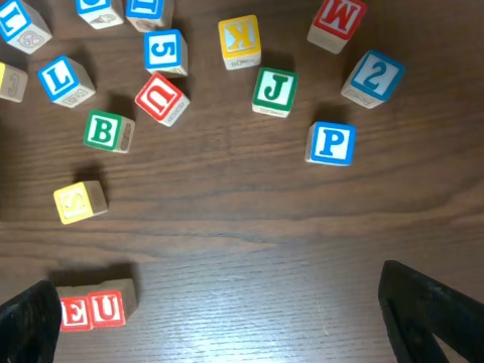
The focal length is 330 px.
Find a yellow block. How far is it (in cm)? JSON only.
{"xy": [239, 28], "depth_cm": 25.2}
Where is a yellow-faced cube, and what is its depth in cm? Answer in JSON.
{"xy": [81, 201], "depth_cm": 27.7}
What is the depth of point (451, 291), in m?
0.074
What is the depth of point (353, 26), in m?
0.240
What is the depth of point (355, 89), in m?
0.245
